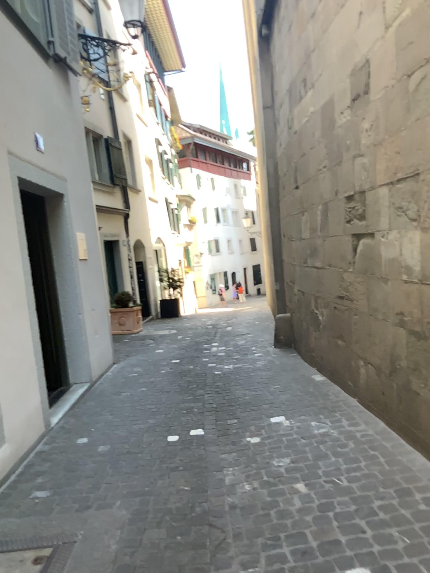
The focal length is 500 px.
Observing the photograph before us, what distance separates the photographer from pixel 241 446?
136 inches

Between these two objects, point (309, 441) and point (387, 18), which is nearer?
point (387, 18)

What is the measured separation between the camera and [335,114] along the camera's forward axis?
405 centimetres

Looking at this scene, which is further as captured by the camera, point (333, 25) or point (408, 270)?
point (333, 25)

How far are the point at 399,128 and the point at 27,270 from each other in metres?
2.86

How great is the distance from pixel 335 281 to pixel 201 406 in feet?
5.33

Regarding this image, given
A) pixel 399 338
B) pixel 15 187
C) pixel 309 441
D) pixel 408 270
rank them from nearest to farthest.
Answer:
pixel 408 270 < pixel 399 338 < pixel 309 441 < pixel 15 187

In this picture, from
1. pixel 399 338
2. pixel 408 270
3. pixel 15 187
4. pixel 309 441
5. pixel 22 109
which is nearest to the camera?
pixel 408 270

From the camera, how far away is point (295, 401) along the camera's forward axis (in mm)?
4293

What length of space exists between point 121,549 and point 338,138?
3281mm

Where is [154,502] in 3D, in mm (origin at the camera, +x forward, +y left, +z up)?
(2750, 332, -1189)

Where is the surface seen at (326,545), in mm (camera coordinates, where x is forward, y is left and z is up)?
(2200, -489, -1137)

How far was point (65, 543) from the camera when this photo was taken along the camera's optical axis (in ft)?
7.89

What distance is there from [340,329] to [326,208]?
42.1 inches

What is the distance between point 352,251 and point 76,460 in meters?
2.54

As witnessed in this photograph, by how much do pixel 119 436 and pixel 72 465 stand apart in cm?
53

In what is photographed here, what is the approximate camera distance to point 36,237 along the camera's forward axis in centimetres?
493

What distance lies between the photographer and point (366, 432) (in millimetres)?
3387

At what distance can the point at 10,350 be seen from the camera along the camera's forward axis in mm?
3511

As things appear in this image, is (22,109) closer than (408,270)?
No

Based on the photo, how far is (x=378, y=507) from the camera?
7.97 feet

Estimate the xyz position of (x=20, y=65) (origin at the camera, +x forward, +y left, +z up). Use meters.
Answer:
(4.33, 1.68, 1.91)

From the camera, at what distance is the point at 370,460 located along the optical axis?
2943mm
